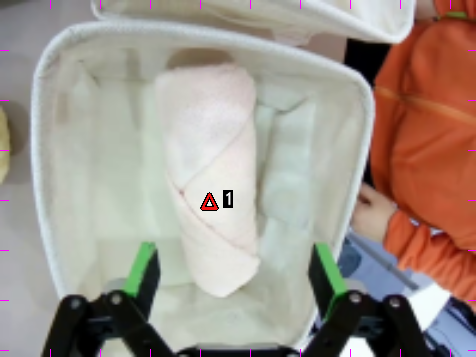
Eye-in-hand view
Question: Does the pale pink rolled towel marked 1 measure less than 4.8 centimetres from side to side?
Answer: no

